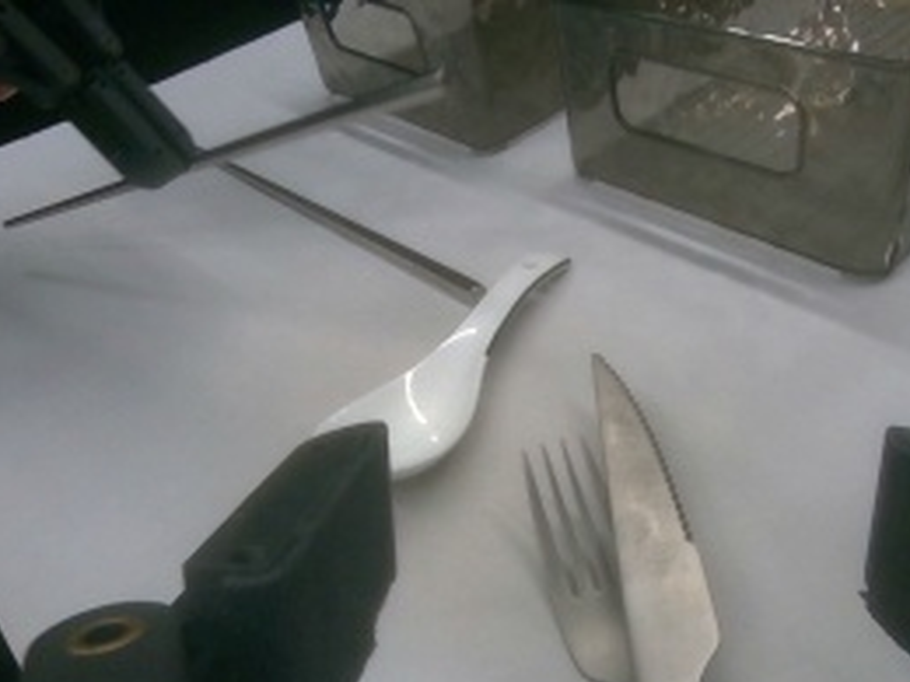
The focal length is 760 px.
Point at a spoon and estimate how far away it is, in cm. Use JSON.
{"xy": [421, 403], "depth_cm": 24.3}
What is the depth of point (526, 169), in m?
0.355
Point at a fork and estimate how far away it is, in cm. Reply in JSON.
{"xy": [582, 543], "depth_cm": 20.9}
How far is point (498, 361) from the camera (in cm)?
26.5
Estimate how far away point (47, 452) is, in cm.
26.3
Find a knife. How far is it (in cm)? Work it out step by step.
Position in the image: (663, 585)
Edges: (623, 601), (706, 590)
Size in the image = √((706 - 623)² + (601 - 590)²) = 84 px
Real size ≈ 1.9 cm
Distance from the camera = focal length · real size / size in the image = 760 · 1.9 / 84 = 17.2 cm
